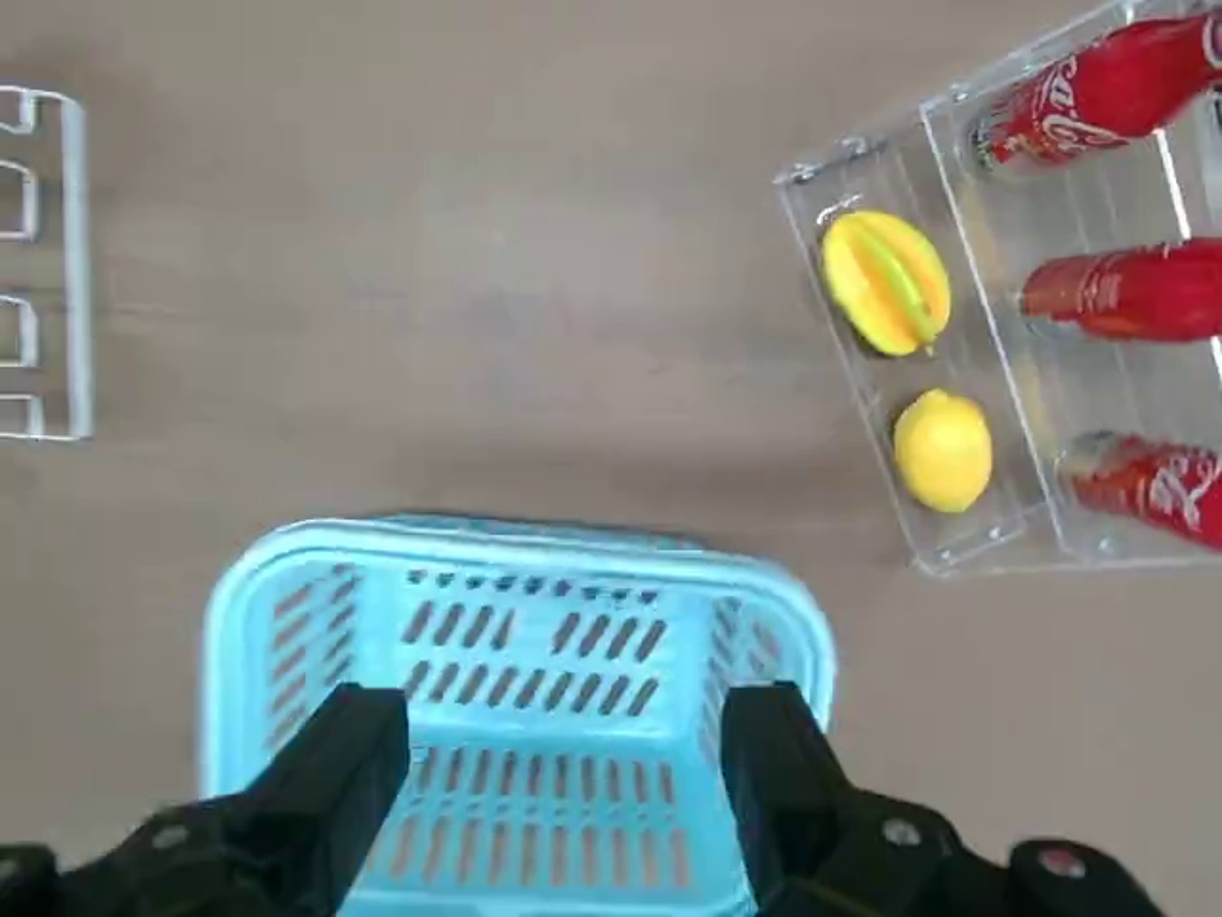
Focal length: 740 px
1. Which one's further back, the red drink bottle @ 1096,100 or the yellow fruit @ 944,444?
The yellow fruit.
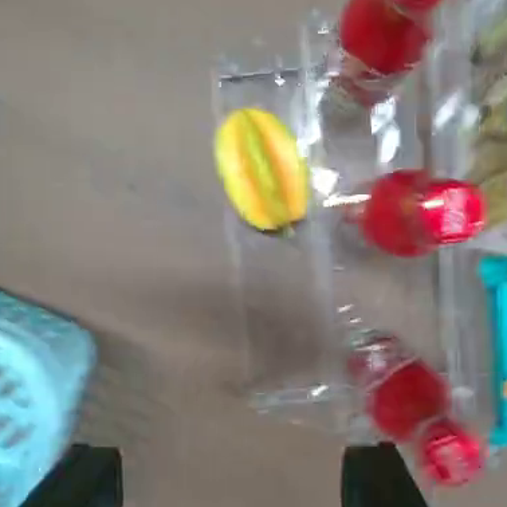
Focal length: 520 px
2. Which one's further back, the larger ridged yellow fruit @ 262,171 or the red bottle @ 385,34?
The larger ridged yellow fruit.
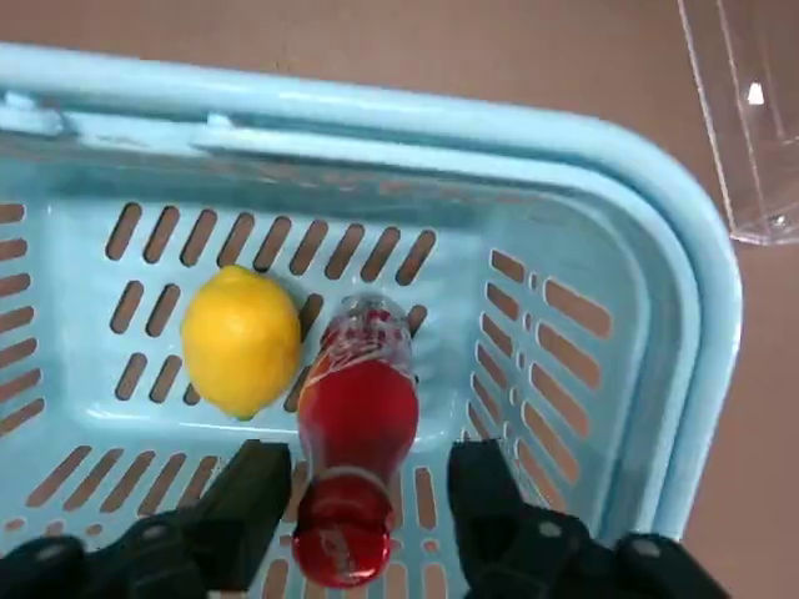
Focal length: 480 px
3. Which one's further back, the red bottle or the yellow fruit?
The yellow fruit.
